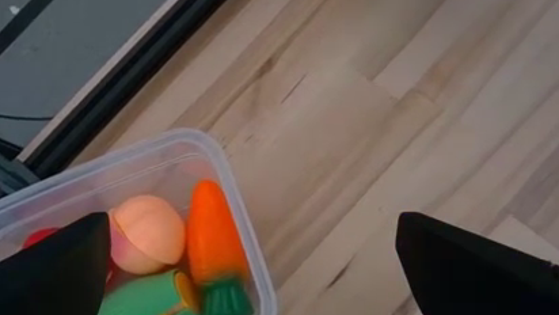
**Question:** whats the distance to the orange carrot @ column 213, row 238 from the gripper fingers
(Unit: cm)
**Answer:** 16.6cm.

**Question:** I need to center on the peach-coloured ball @ column 147, row 231. Shift left or right?
**Answer:** Hmm, left.

**Question:** Teleop check — nudging the hand 10cm forward, would it still be short of the peach-coloured ball @ column 147, row 231?
**Answer:** yes

